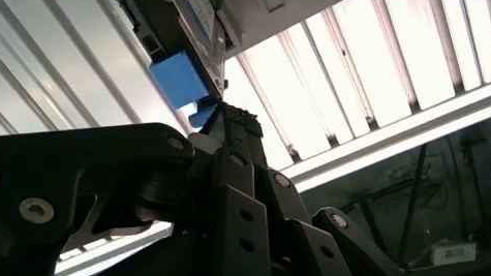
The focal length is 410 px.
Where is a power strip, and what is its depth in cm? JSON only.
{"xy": [447, 253], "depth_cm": 157.8}
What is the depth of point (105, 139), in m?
0.102
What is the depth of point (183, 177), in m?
0.114
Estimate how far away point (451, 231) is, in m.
1.518
